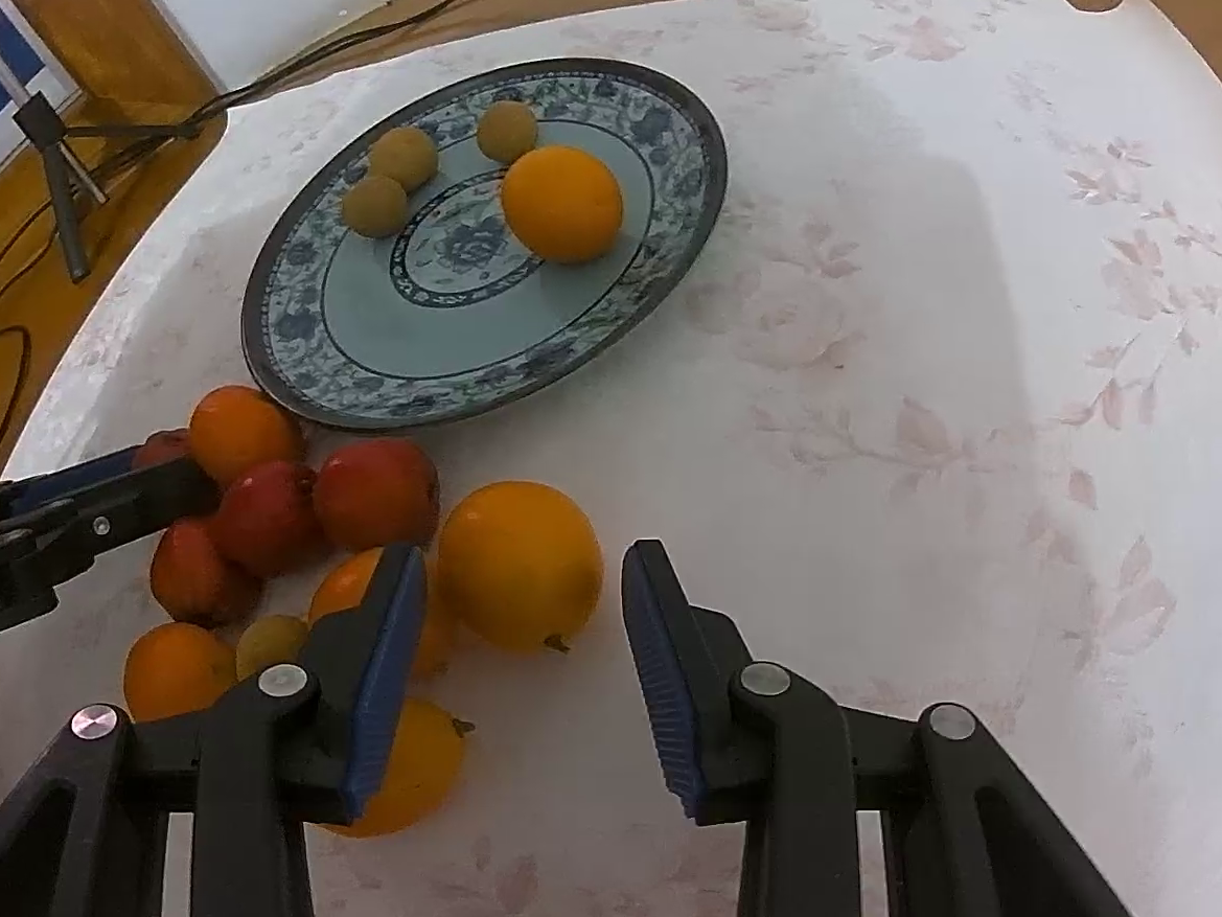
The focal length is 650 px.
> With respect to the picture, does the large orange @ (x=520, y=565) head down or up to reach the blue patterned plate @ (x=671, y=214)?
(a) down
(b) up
(b)
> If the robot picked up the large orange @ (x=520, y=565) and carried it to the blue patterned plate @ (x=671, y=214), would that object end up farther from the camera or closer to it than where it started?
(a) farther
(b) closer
(a)
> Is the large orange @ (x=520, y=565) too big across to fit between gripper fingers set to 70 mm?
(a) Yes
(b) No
(b)
